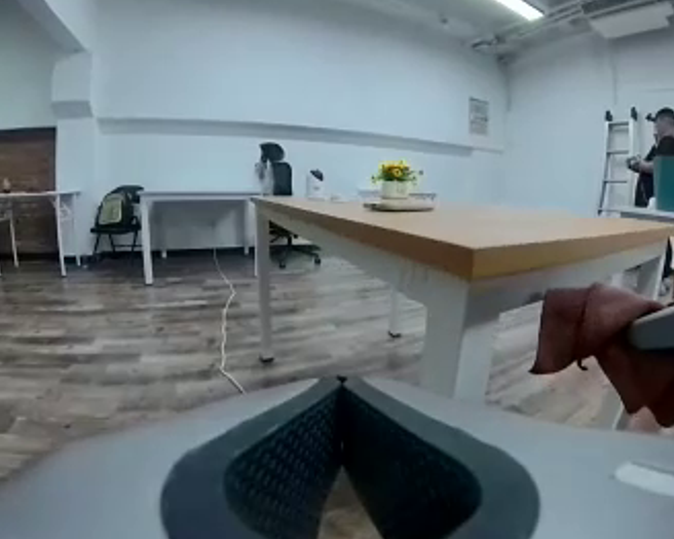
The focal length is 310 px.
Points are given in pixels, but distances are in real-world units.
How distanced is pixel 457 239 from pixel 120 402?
129.1 cm

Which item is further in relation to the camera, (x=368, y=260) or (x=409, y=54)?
(x=409, y=54)

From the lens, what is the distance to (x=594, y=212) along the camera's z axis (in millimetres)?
3276

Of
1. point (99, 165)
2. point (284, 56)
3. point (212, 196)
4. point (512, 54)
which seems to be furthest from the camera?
point (512, 54)

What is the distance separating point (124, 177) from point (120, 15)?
171.2 centimetres

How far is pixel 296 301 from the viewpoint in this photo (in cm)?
213.3

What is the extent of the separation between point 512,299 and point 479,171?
4867mm

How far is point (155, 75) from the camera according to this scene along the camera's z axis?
2.463m

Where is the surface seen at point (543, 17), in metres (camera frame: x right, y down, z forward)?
(2.682, -3.130, 2.721)

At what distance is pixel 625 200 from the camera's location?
9.194ft

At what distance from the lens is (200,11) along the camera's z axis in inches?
94.51

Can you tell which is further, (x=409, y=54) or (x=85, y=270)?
(x=409, y=54)

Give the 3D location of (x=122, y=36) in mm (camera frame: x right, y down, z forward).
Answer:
(-2182, -2266, 2188)

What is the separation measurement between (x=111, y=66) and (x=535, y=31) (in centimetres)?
511.2

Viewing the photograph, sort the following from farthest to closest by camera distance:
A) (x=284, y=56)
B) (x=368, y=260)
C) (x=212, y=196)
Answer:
(x=284, y=56) > (x=212, y=196) > (x=368, y=260)

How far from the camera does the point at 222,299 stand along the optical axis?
2092 mm

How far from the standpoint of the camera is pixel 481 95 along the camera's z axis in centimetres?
402.8

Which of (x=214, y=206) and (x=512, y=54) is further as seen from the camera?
(x=512, y=54)

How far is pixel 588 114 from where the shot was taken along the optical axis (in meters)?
3.087

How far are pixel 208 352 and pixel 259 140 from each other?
2494 millimetres

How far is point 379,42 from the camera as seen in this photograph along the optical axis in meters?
3.215

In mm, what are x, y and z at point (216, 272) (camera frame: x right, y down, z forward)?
(-1088, 43, 2712)

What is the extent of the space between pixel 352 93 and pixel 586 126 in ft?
10.390
